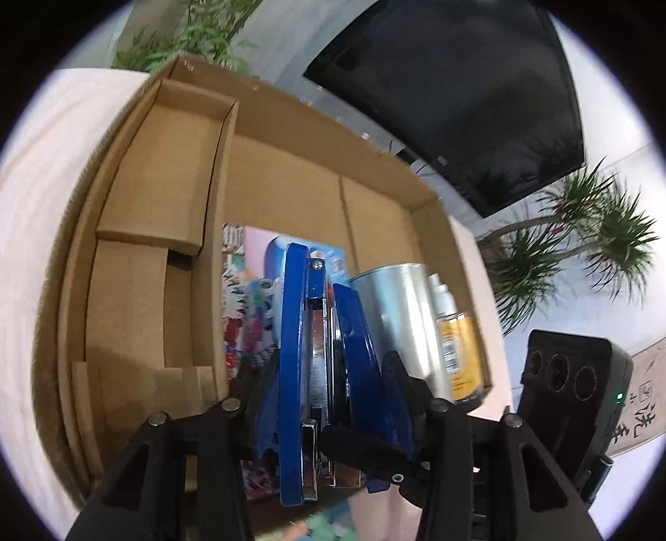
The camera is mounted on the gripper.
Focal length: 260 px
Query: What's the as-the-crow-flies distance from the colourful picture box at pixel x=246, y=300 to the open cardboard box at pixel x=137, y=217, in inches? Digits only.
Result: 4
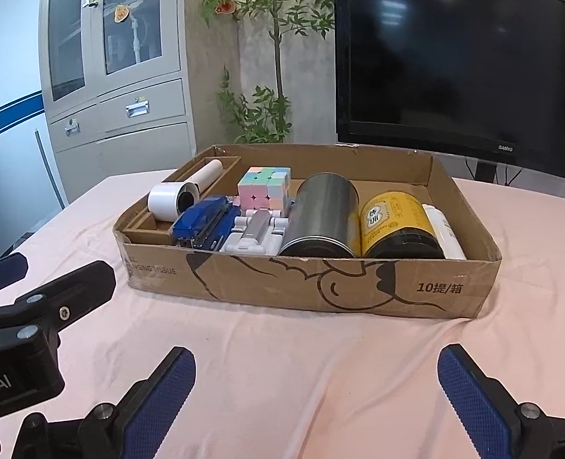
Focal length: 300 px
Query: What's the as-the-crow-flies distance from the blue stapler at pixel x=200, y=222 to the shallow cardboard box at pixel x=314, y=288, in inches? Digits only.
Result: 6
